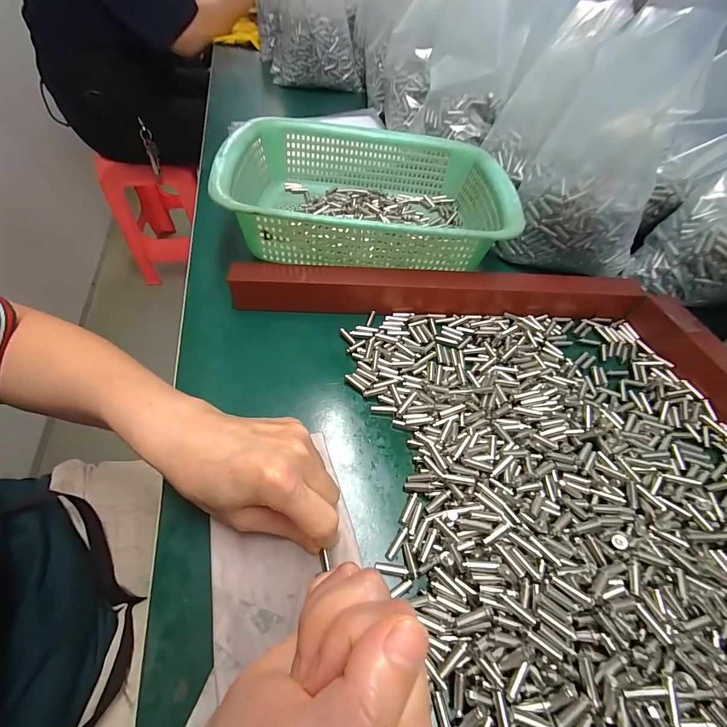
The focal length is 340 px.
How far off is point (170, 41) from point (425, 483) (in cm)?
117.4

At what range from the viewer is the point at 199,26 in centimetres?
79.9

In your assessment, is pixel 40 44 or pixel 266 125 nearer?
pixel 266 125

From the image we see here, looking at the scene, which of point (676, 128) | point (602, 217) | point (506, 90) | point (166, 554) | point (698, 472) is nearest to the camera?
point (166, 554)

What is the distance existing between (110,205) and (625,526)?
5.212 ft

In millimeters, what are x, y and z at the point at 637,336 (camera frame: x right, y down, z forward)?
(276, -27, 342)

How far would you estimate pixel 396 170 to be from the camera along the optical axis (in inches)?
17.92

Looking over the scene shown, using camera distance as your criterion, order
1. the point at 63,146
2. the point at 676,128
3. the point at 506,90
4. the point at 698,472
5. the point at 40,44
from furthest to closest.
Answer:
the point at 63,146 → the point at 40,44 → the point at 506,90 → the point at 676,128 → the point at 698,472

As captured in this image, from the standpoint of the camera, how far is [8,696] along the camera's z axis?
215 millimetres

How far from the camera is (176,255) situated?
4.453 feet

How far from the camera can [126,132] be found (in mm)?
1001

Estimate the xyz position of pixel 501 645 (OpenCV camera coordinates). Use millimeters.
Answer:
(72, 148, 178)

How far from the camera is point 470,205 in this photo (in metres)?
0.428

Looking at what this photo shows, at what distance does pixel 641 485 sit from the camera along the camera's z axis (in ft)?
0.803

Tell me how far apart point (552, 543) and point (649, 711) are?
0.248 feet

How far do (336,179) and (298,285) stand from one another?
237 mm

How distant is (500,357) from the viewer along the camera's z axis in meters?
0.306

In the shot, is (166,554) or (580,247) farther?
(580,247)

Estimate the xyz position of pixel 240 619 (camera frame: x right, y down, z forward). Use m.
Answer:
(-0.068, 0.141, 0.187)

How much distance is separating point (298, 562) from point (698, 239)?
1.505 ft

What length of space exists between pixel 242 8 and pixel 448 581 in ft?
4.462

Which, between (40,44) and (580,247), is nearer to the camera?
(580,247)

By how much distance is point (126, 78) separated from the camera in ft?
2.968
